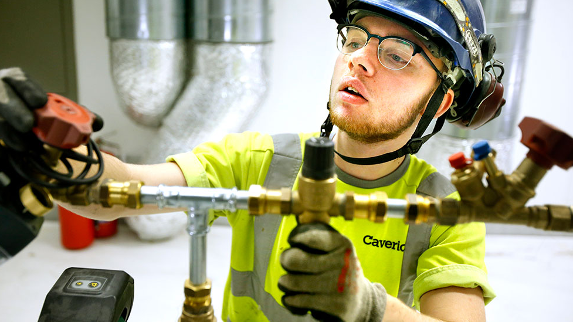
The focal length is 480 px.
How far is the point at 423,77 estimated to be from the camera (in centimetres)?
109

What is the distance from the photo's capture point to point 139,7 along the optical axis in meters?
2.08

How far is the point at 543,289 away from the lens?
7.46ft

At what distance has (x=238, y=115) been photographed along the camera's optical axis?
223 centimetres

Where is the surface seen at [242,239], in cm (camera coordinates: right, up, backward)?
(-11, -20, -120)

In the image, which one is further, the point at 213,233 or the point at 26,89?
the point at 213,233

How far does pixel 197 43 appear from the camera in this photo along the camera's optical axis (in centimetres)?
220

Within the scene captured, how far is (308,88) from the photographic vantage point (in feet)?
8.24

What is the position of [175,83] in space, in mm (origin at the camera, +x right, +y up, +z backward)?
(-525, 365, -2261)

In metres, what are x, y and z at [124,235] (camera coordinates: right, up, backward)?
(-0.87, -0.40, -2.57)

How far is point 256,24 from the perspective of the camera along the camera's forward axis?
2.12 m

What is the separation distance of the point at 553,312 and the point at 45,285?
2.24 m

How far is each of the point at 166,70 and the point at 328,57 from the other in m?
0.81

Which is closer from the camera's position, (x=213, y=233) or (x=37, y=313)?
(x=37, y=313)

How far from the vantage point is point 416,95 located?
43.2 inches

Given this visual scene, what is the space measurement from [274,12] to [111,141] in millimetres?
1126

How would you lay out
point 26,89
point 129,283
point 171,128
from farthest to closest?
1. point 171,128
2. point 129,283
3. point 26,89

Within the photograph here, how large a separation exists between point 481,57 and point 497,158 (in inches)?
46.8

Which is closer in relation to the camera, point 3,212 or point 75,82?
point 3,212

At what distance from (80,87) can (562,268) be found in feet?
8.80

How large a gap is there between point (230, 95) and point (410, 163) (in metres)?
1.18

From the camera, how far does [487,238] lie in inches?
108

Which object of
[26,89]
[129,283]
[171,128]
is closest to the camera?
[26,89]
